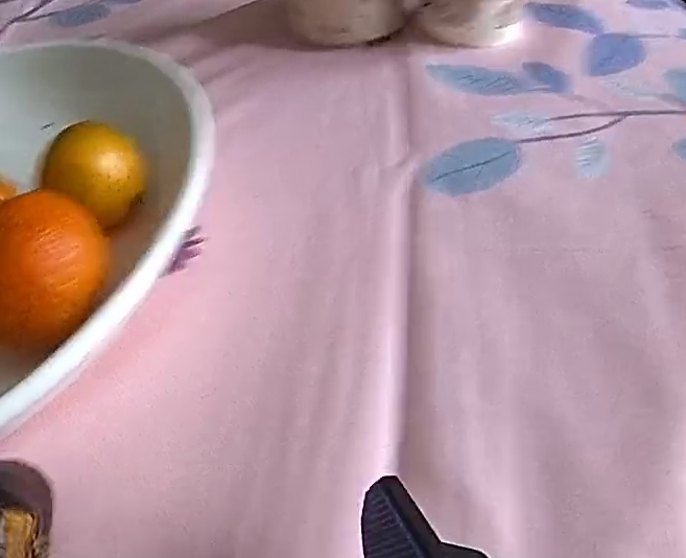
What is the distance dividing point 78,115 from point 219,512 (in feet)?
0.659

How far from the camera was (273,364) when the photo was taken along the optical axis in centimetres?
17.8

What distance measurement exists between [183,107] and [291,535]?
150 mm

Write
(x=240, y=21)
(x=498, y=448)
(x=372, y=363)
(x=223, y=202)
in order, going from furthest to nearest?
(x=240, y=21) → (x=223, y=202) → (x=372, y=363) → (x=498, y=448)

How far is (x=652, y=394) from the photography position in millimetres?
158

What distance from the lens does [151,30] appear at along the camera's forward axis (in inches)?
13.62

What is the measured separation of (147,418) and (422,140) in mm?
147

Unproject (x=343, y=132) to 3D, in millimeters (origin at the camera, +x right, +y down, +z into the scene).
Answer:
(2, -58, 255)

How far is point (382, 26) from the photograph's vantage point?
1.007 feet

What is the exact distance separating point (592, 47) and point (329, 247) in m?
0.179

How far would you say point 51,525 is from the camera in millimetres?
144

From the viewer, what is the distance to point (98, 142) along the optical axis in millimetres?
194

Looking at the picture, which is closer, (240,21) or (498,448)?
(498,448)

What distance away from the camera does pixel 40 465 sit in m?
0.157

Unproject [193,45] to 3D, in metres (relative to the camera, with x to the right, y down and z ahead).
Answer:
(-0.075, -0.128, 0.327)

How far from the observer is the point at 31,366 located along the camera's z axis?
0.171 metres

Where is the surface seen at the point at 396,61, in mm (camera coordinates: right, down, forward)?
(29, -102, 294)

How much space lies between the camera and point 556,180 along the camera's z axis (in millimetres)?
219

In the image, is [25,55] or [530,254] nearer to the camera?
[530,254]

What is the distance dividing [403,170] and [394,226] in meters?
0.030

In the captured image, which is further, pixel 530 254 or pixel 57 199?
pixel 530 254

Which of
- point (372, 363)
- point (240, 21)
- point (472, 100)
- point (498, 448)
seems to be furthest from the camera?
point (240, 21)
